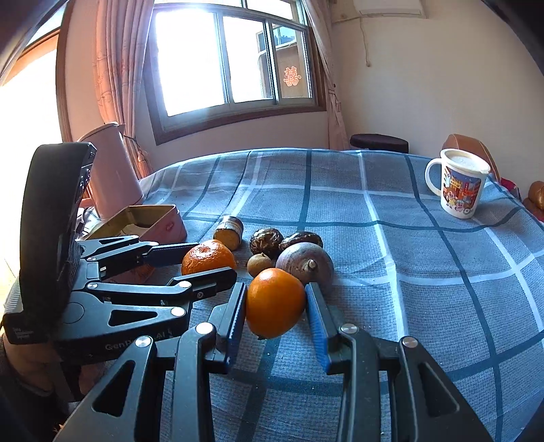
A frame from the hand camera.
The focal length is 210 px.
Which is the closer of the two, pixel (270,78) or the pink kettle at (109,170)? The pink kettle at (109,170) is nearer.
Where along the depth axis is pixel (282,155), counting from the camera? I'd say 41 cm.
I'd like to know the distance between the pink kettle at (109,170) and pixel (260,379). Just about 50 cm.
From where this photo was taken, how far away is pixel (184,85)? Maybe 103 cm.
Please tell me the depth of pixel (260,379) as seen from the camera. Maybe 12 cm.
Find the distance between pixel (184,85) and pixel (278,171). Approximately 123 cm.
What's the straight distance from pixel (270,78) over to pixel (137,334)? ~201 cm
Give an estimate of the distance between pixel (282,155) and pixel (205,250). Close to 31 cm.
